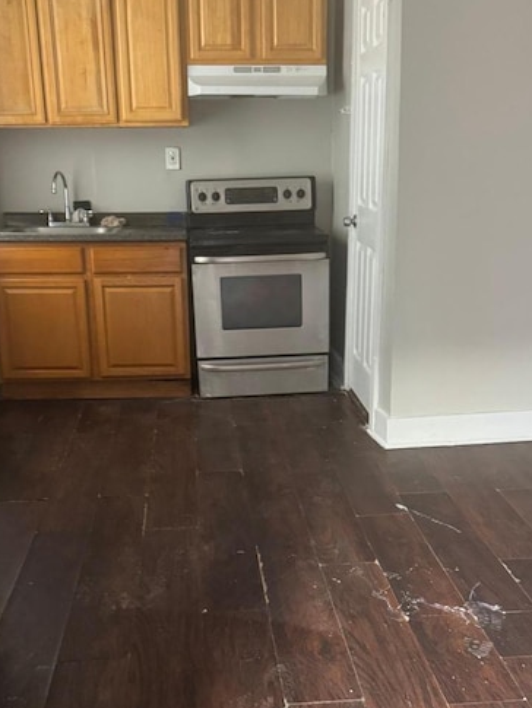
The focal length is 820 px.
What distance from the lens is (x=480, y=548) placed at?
103 inches

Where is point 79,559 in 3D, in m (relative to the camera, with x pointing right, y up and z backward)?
(-0.59, -0.66, -2.57)

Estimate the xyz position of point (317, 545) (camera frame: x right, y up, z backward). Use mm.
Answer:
(170, -627, -2645)

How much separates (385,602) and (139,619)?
70cm

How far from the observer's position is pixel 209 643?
2103 mm

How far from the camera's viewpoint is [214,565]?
2.52 metres

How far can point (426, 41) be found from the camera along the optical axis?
3258 mm

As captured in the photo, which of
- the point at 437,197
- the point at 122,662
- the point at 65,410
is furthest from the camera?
the point at 65,410

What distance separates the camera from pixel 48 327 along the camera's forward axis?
169 inches

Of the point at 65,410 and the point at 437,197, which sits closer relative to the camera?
the point at 437,197

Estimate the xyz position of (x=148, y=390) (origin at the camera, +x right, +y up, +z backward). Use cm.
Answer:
(-63, -20, -438)

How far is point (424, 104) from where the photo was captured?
3.31m

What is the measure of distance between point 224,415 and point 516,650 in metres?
2.21

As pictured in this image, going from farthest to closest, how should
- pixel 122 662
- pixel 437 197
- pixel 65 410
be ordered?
pixel 65 410 > pixel 437 197 > pixel 122 662

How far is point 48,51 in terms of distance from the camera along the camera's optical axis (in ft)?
13.9

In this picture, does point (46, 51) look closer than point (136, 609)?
No

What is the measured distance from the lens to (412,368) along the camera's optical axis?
3.52 meters

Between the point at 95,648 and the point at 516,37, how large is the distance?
271 centimetres

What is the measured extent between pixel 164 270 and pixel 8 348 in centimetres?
91

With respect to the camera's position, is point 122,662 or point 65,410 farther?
point 65,410

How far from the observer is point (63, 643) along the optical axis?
2115mm

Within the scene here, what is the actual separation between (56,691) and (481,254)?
2.42m

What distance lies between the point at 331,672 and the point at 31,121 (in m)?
3.33
